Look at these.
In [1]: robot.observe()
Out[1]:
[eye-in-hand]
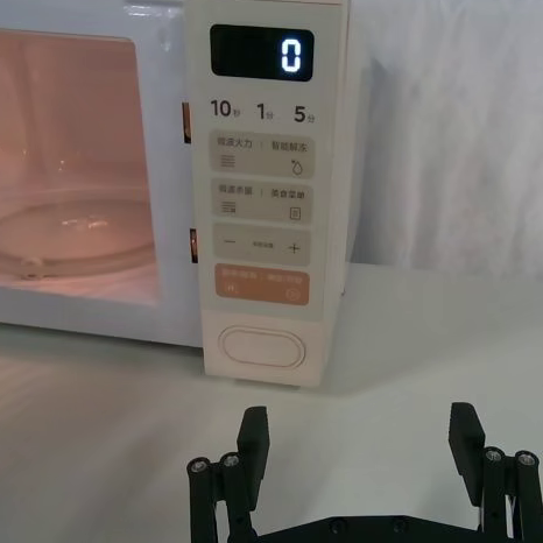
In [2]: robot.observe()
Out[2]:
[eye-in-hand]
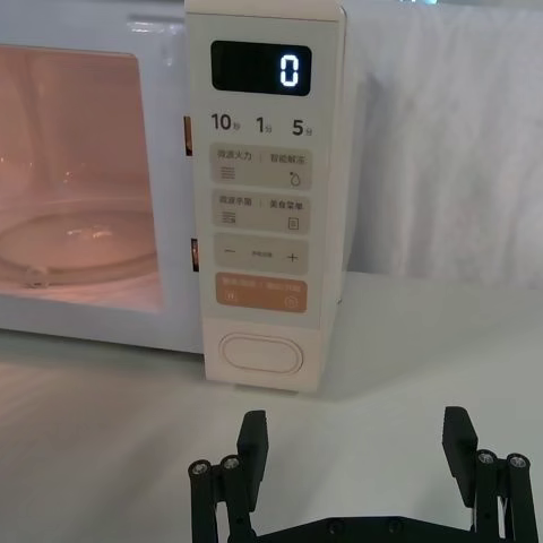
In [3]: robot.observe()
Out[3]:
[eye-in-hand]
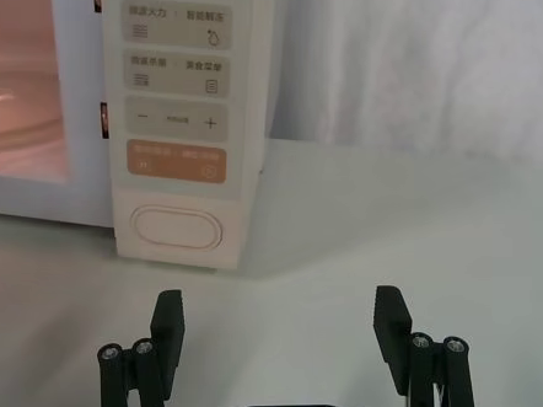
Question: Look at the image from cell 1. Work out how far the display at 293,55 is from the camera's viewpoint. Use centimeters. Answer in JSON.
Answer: {"result_cm": 22.7}

